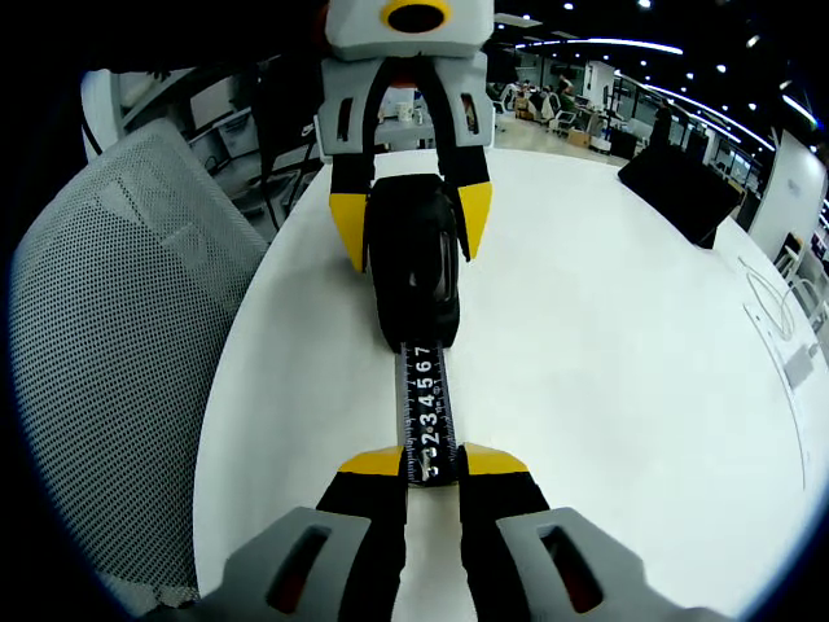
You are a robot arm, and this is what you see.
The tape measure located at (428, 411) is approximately 23 mm in width.
